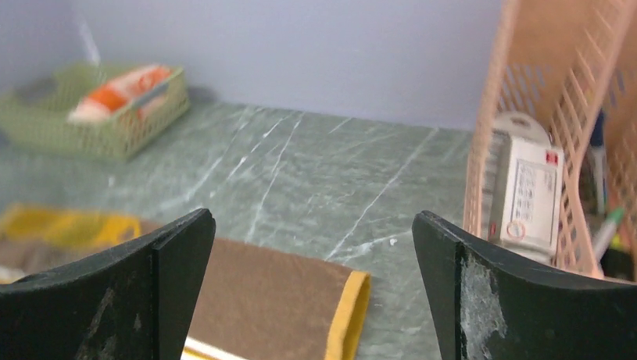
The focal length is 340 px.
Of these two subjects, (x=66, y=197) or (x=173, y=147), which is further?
(x=173, y=147)

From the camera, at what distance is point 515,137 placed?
347mm

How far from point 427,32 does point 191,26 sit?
0.430 metres

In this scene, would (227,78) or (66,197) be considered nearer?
(66,197)

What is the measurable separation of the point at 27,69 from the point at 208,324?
70.4 cm

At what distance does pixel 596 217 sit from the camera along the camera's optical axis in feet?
1.169

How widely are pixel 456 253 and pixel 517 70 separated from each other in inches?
14.86

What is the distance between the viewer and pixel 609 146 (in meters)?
0.399

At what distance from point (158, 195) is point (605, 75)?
20.83 inches

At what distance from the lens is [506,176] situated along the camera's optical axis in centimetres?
33.7

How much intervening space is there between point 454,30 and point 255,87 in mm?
367

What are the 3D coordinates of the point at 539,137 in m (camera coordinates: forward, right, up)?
(0.377, 0.251, 0.049)

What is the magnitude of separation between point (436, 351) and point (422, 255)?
0.206m

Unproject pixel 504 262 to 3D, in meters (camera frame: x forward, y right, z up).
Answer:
(0.084, 0.047, -0.021)

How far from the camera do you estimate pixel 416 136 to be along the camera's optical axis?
54.3cm

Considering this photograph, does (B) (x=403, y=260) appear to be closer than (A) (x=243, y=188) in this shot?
Yes

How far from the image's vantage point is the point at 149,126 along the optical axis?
59.9 centimetres

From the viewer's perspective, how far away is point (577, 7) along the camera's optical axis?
33.1 cm

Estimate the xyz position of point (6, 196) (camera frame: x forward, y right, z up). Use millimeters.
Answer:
(523, -476, -25)

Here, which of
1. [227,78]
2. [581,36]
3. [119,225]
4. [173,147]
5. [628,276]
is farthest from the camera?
[227,78]

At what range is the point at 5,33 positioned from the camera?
64.5cm

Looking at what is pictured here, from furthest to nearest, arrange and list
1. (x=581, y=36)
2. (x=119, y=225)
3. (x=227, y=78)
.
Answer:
(x=227, y=78) > (x=119, y=225) > (x=581, y=36)

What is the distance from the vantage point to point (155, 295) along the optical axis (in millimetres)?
100
